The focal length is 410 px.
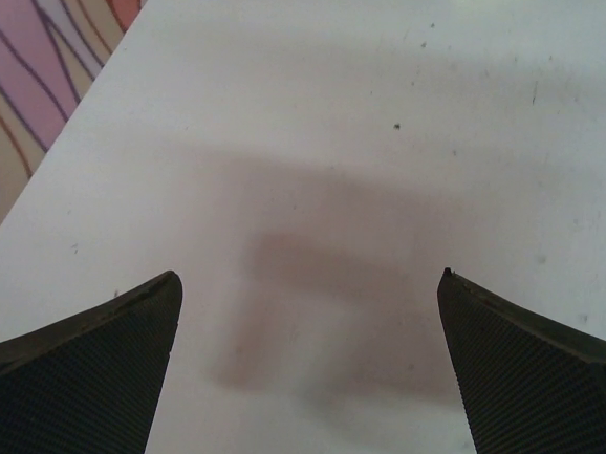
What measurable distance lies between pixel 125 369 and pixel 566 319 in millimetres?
167

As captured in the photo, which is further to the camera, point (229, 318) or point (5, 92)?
point (5, 92)

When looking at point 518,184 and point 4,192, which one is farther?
point 4,192

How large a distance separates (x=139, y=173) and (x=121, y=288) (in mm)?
69

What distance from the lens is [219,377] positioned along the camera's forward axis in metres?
0.186

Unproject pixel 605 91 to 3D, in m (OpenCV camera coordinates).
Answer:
(0.154, -0.069, 0.204)

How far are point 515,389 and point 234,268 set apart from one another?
0.141m

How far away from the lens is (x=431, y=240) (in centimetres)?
19.1

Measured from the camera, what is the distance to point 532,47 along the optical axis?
8.79 inches

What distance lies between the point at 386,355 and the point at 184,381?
3.64 inches

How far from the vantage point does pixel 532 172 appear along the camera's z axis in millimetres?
195

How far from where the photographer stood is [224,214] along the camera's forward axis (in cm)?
22.0

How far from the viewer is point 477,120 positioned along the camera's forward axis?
0.212 m

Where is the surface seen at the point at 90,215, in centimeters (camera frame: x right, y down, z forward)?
(-12.2, -0.7, 23.8)

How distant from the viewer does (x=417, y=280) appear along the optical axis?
185 millimetres

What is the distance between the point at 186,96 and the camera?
0.854 ft

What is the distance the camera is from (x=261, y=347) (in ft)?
0.615

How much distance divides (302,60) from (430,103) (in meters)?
0.084

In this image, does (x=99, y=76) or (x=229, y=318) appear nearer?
(x=229, y=318)

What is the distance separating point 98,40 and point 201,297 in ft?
0.875

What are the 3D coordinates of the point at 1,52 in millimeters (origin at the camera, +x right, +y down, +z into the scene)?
(-204, -118, 284)

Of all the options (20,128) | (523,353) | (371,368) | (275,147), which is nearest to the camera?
(523,353)

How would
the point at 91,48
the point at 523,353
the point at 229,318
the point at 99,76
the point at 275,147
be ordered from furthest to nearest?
1. the point at 91,48
2. the point at 99,76
3. the point at 275,147
4. the point at 229,318
5. the point at 523,353
